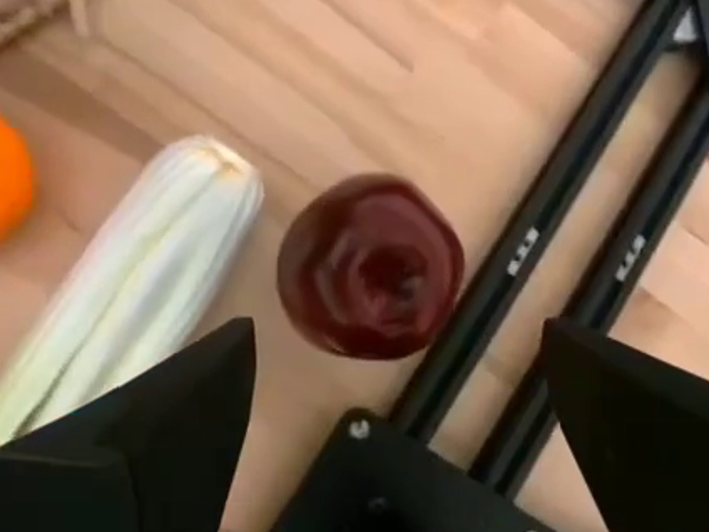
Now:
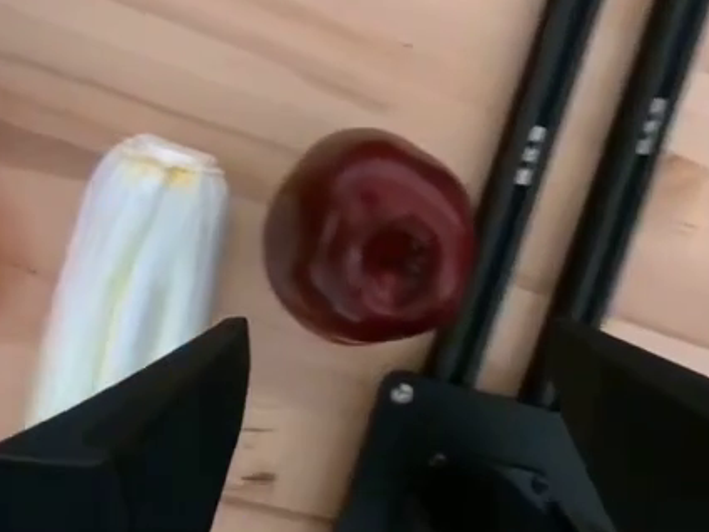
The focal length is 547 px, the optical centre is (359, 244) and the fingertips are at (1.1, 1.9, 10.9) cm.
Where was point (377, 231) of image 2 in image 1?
[381, 250]
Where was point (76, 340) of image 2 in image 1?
[91, 289]
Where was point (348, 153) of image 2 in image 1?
[372, 187]
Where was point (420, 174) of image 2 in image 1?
[428, 217]
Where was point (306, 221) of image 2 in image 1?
[323, 233]
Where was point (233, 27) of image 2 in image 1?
[306, 82]
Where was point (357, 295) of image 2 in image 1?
[350, 304]
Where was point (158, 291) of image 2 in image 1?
[181, 258]
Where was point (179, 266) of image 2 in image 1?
[207, 242]
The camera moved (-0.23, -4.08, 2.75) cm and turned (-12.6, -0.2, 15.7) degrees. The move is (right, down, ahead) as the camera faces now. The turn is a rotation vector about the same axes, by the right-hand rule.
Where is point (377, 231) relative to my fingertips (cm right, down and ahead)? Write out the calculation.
Match in image 1: (381, 250)
Lens distortion: small
Without the rotation = (381, 250) rotated by (12.6, 0.2, -15.7) degrees = (368, 123)
Disparity in y = 123 - 231 = -108 px
Pixels from centre = 123 - 244 = -121 px
Depth = (focal length * move down - pixels from centre * move ahead) / disparity = (547 * (-4.08) - (-121) * 2.75) / (-108) = (-2231.76 - (-332.75)) / (-108) = -1899.01 / (-108) = 17.6 cm
Right of the camera = (x - centre x) * depth / focal length = (377 - 359) * 17.6 / 547 = 0.6 cm
Down from the camera = (y - centre y) * depth / focal length = (231 - 244) * 17.6 / 547 = -0.4 cm
From the fingertips = (right, down, depth) - fingertips = (0.6, -0.4, 17.6) - (1.1, 1.9, 10.9) = (-0.5, -2.3, 6.7) cm
Between the fingers? no
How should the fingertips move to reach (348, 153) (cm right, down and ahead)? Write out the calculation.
Match in image 1: (372, 187)
Lens distortion: small
Without the rotation = (372, 187) rotated by (12.6, 0.2, -15.7) degrees = (341, 60)
Disparity in y = 60 - 153 = -93 px
Pixels from centre = 60 - 244 = -184 px
Depth = (focal length * move down - pixels from centre * move ahead) / disparity = (547 * (-4.08) - (-184) * 2.75) / (-93) = (-2231.76 - (-506)) / (-93) = -1725.76 / (-93) = 18.6 cm
Right of the camera = (x - centre x) * depth / focal length = (348 - 359) * 18.6 / 547 = -0.4 cm
Down from the camera = (y - centre y) * depth / focal length = (153 - 244) * 18.6 / 547 = -3.1 cm
From the fingertips = (right, down, depth) - fingertips = (-0.4, -3.1, 18.6) - (1.1, 1.9, 10.9) = (-1.5, -5.0, 7.7) cm
Between the fingers? no
